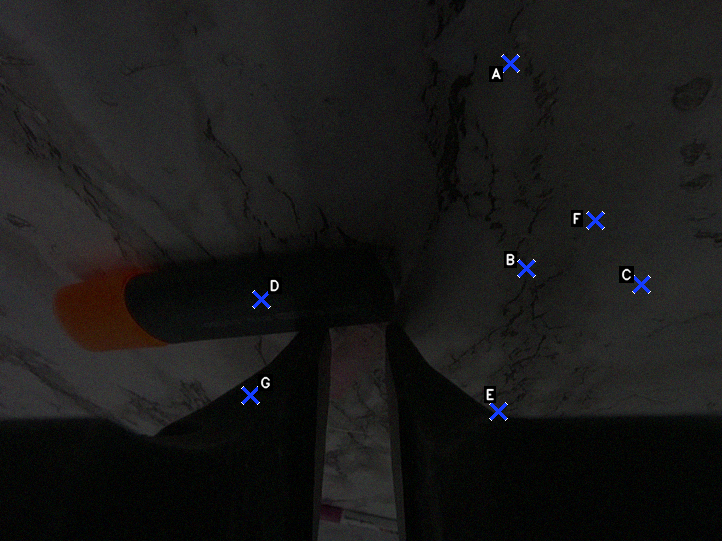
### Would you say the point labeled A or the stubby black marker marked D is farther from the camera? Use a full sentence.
Measured from the camera, the farther of the point labeled A and the stubby black marker marked D is the stubby black marker marked D.

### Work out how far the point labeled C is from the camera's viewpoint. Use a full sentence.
From where the picture was taken, the point labeled C is about 10.9 cm away.

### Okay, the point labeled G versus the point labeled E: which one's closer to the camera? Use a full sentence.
Between the point labeled G and the point labeled E, the lens is nearest to the point labeled G.

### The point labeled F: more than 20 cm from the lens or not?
no

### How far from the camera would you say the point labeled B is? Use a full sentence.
The point labeled B lies at roughly 11.3 cm from the camera.

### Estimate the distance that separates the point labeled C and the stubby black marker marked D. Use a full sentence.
Going straight from the point labeled C to the stubby black marker marked D covers 9.3 cm.

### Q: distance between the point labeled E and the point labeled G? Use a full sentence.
Going straight from the point labeled E to the point labeled G covers 12.1 cm.

